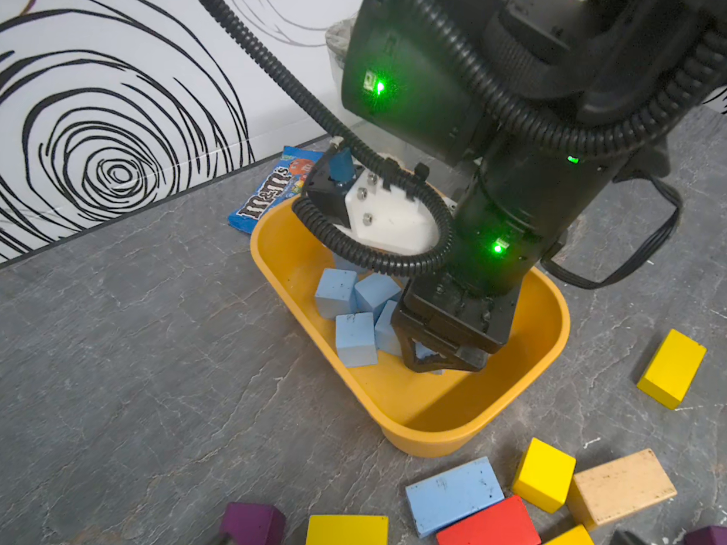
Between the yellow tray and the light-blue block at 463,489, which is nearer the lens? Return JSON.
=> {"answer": "light-blue block"}
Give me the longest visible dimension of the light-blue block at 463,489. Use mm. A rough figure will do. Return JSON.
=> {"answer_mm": 59}
